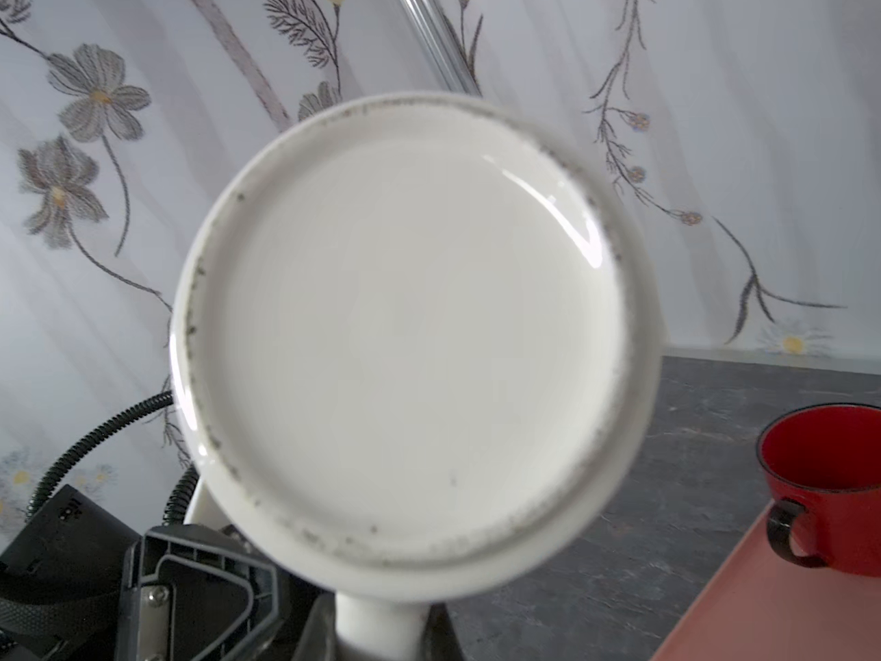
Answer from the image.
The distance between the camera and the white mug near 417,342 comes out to 6.5 centimetres.
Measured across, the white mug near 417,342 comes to 6.6 centimetres.
